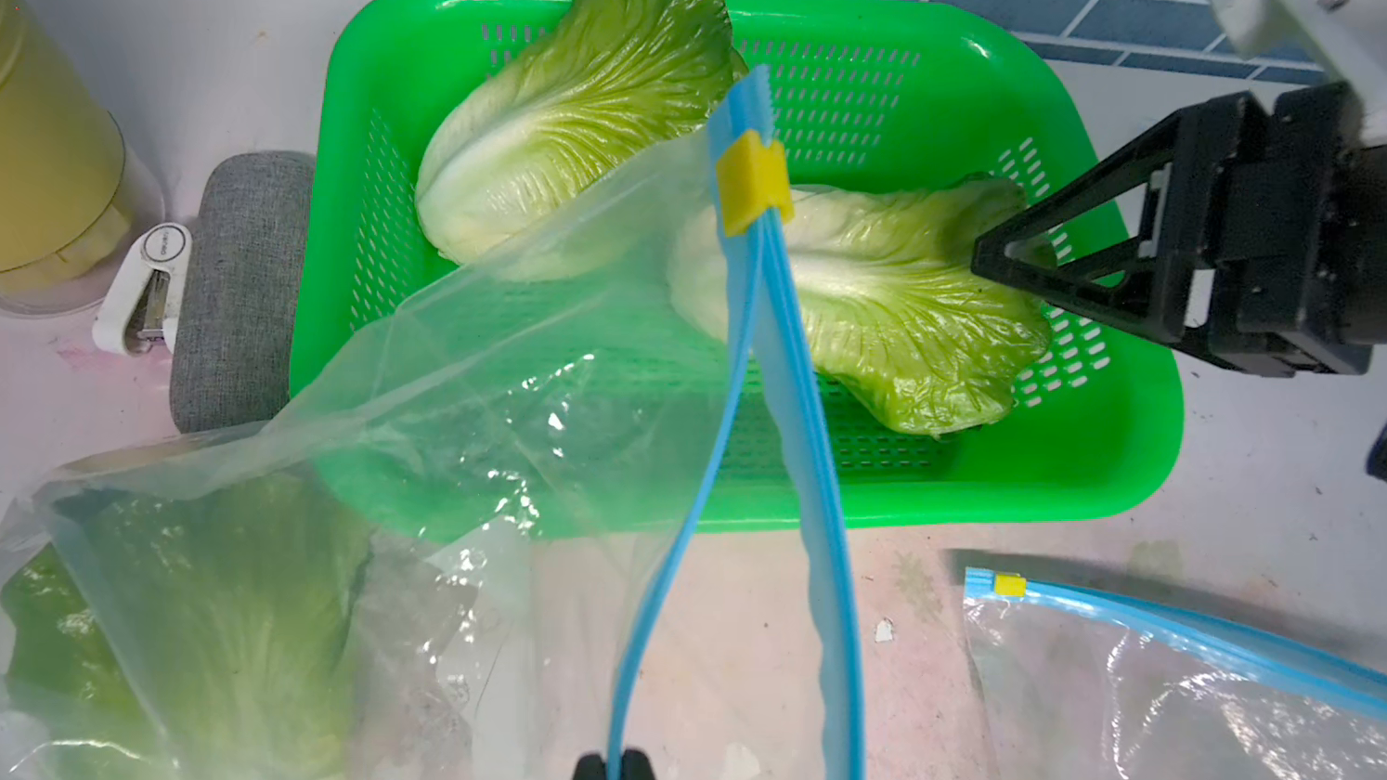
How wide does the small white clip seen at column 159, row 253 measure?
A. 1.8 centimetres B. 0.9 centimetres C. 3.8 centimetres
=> C
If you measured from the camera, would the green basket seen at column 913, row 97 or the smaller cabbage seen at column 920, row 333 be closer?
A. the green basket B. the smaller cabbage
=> B
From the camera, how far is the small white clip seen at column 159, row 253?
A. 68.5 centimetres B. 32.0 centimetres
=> B
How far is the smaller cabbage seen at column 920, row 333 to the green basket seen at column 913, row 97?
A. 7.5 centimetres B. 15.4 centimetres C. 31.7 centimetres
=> B
